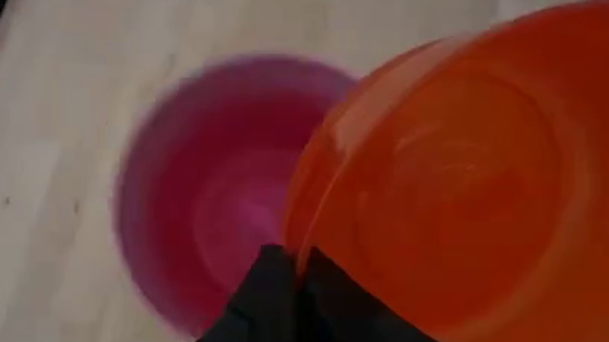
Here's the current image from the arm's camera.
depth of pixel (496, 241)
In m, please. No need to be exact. 0.15
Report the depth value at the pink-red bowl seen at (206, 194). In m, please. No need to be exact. 0.29
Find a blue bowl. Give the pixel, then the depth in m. not visible
